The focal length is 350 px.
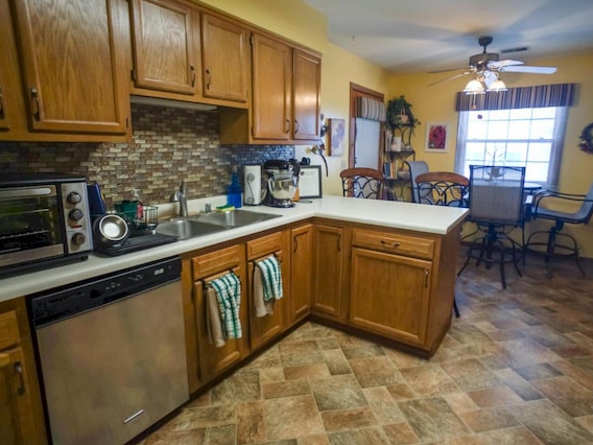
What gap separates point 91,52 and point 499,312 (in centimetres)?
321

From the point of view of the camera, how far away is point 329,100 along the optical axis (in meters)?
3.72

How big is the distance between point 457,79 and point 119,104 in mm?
4441

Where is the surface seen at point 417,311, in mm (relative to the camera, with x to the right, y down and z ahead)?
(748, 553, 2150)

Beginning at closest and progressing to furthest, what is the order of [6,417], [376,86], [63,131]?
[6,417]
[63,131]
[376,86]

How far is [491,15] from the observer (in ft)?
9.30

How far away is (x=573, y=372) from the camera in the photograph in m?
2.07

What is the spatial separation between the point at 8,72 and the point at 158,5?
2.52ft

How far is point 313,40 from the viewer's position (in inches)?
110

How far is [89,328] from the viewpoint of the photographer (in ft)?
4.37

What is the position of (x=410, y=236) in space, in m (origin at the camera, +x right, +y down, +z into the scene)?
(0.69, 0.08, 2.08)

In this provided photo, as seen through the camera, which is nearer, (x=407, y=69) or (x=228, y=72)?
(x=228, y=72)

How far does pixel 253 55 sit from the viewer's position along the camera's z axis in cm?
225

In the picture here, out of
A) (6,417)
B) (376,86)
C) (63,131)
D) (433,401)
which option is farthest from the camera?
(376,86)

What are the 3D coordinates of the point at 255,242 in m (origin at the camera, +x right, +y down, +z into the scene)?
(-0.24, 0.12, 2.02)

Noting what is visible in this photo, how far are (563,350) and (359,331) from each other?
1.36m

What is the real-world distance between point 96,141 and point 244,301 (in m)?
1.10

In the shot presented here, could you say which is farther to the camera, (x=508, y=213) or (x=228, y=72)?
(x=508, y=213)

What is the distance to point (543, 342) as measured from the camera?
7.90ft

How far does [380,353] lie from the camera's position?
2.29 meters

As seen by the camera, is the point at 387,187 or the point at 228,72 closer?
the point at 228,72

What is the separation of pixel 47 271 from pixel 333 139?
3049mm

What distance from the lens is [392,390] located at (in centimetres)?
194
